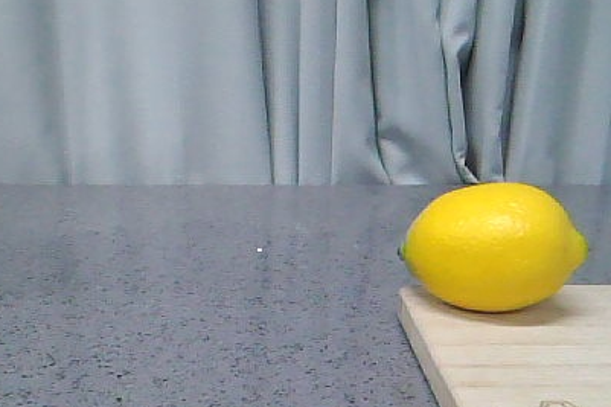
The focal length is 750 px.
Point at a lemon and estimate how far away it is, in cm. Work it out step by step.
Position in the image: (494, 246)
Opposite edges: (442, 299), (547, 193)
Span in the image = sqrt((547 - 442)^2 + (299 - 193)^2) = 149 px
Actual span: about 7.4 cm
Depth = focal length * actual span / span in the image = 750 * 7.4 / 149 = 37.2 cm
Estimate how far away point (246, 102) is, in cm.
71.0
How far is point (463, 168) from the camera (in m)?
0.742
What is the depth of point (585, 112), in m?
0.760
